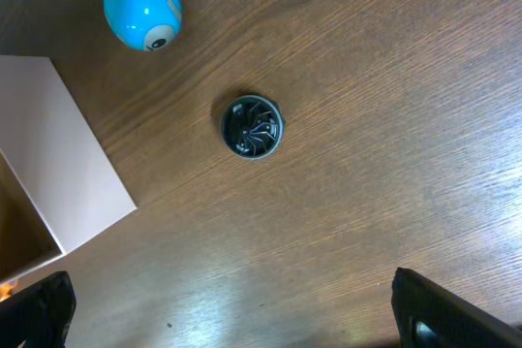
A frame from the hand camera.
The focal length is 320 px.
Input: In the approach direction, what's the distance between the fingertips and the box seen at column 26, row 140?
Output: 186 millimeters
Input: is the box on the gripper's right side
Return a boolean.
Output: false
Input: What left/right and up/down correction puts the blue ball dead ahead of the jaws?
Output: left 62 millimeters, then up 78 millimeters
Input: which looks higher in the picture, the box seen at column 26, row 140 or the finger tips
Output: the box seen at column 26, row 140
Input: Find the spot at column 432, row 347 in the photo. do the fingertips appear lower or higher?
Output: higher
